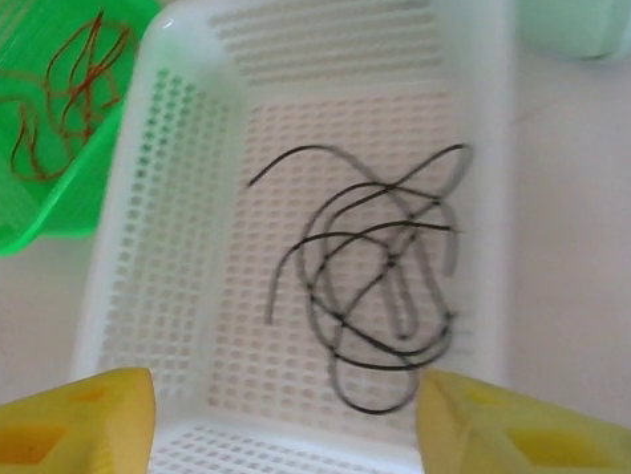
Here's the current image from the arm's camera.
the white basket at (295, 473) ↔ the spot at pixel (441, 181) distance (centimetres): 21.8
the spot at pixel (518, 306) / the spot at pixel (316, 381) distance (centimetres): 14.7
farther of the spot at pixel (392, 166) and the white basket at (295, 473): spot at pixel (392, 166)
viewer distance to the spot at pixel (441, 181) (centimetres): 37.7
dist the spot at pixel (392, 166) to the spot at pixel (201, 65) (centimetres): 17.3
